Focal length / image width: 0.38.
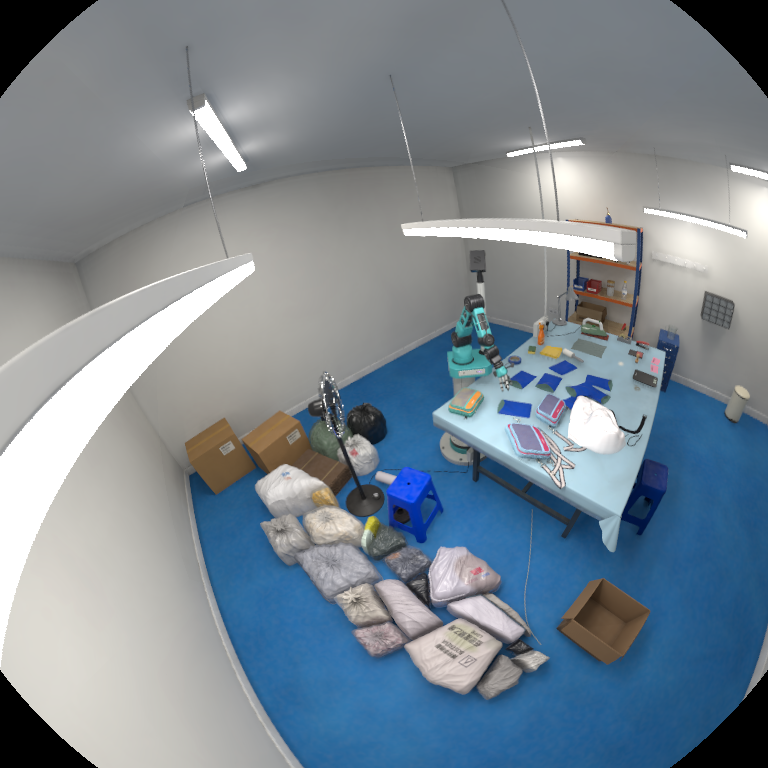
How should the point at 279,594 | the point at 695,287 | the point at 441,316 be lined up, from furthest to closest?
1. the point at 441,316
2. the point at 695,287
3. the point at 279,594

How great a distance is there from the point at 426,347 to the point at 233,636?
13.779 feet

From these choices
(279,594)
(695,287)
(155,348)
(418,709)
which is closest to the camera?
(155,348)

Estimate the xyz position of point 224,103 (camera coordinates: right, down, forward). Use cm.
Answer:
(-67.5, -118.7, 66.5)

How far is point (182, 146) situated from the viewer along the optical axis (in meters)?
0.86

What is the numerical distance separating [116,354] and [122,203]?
215.8cm

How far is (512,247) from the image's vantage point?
3.64m

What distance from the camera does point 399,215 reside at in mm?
3422

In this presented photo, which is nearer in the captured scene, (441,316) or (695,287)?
(695,287)

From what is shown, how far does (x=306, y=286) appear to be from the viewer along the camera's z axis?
120.22 inches

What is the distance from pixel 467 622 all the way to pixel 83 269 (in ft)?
13.28

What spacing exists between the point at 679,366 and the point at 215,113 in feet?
15.78

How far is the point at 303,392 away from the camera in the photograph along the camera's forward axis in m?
3.49

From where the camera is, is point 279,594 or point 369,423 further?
point 369,423

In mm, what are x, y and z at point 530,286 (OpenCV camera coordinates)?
(2174, -1447, 3739)

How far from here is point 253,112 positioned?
84.9 centimetres

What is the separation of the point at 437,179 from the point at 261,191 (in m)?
2.64

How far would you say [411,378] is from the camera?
3.67 m

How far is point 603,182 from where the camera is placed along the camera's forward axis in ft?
6.83

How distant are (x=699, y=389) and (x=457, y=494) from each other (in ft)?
11.46

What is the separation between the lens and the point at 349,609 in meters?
1.27

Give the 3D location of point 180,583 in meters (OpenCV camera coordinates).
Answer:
(-1.374, 1.347, 1.270)

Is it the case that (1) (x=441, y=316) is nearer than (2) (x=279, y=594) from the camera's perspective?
No
